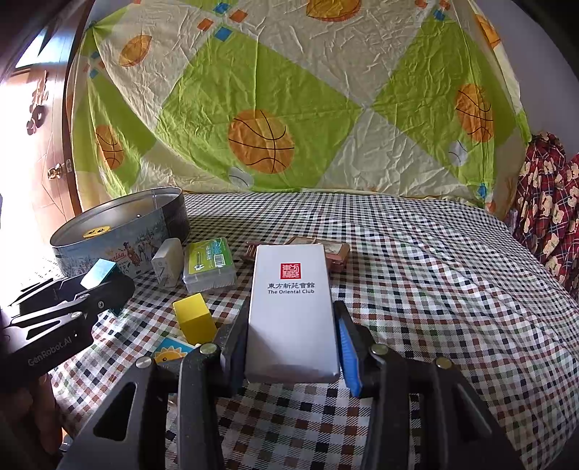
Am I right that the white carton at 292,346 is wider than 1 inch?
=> Yes
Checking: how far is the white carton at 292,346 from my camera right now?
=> The camera is 3.5 inches from the white carton at 292,346.
